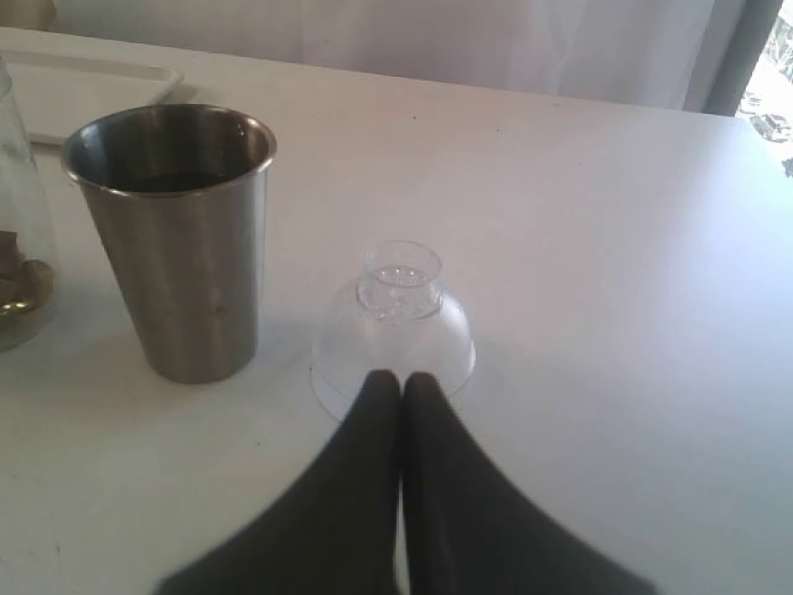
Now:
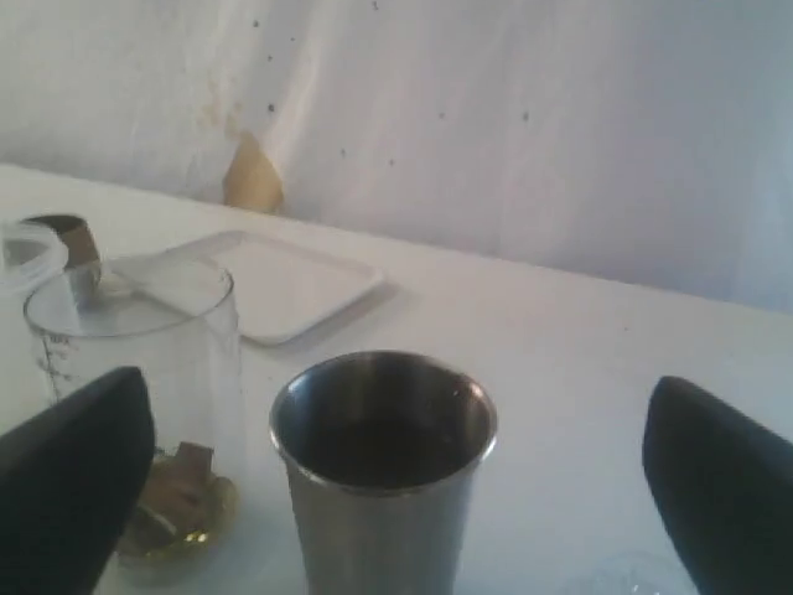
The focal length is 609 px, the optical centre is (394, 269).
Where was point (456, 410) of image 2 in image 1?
[243, 148]
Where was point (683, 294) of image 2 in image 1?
[465, 88]
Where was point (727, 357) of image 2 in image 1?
[495, 133]
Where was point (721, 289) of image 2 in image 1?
[496, 81]
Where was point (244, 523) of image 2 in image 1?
[67, 297]
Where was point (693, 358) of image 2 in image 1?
[468, 136]
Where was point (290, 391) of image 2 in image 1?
[81, 137]
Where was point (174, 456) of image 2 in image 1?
out of view
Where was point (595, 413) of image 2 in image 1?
[386, 183]
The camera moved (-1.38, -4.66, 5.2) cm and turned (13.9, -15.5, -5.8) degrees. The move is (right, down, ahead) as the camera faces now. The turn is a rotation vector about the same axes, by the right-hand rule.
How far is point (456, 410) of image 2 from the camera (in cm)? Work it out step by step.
In image 1: (243, 148)
Lens distortion: small
Corrected for the turn = (243, 148) rotated by (-13.9, 15.5, 5.8) degrees = (417, 293)
Parallax in y = 293 - 410 = -117 px
Pixels from centre = 293 - 269 = 24 px
Depth = (focal length × move down - pixels from centre × move ahead) / parallax = (609 × (-4.66) - 24 × 5.2) / (-117) = (-2837.94 - 124.8) / (-117) = -2962.74 / (-117) = 25.3 cm
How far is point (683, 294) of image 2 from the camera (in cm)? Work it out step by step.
In image 1: (465, 88)
Lens distortion: small
Corrected for the turn = (465, 88) rotated by (-13.9, 15.5, 5.8) degrees = (647, 251)
Parallax in y = 251 - 294 = -43 px
Pixels from centre = 251 - 269 = -18 px
Depth = (focal length × move down - pixels from centre × move ahead) / parallax = (609 × (-4.66) - (-18) × 5.2) / (-43) = (-2837.94 - (-93.6)) / (-43) = -2744.34 / (-43) = 63.8 cm
